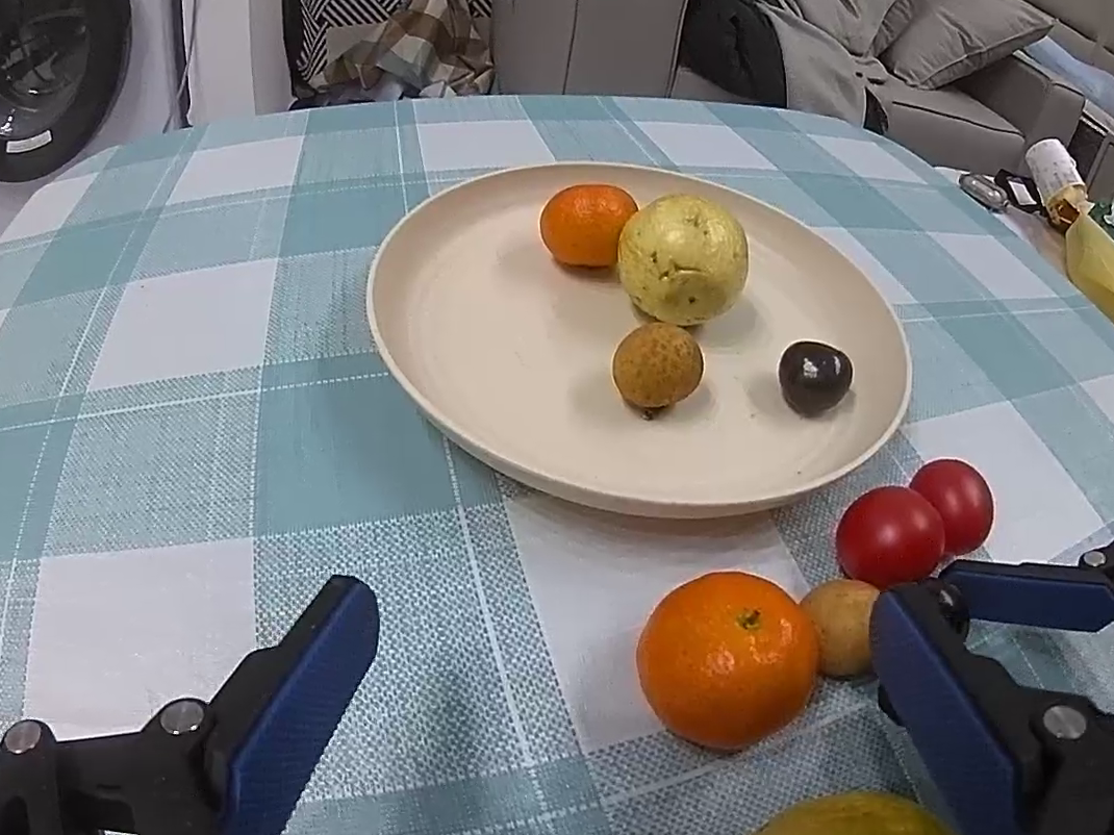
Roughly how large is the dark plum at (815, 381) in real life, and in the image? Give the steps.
True size ≈ 2.6 cm
Opposite edges: (815, 342), (815, 418)
Apparent size = 418 - 342 = 76 px
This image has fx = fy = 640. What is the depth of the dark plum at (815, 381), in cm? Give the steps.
Distance = focal length × true size / apparent size = 640 × 2.6 / 76 = 21.9 cm
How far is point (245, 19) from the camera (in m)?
0.805
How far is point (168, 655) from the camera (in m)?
0.124
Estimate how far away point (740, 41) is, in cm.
91.2
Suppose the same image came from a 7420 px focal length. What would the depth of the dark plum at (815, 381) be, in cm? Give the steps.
Distance = focal length × true size / apparent size = 7420 × 2.6 / 76 = 253.8 cm
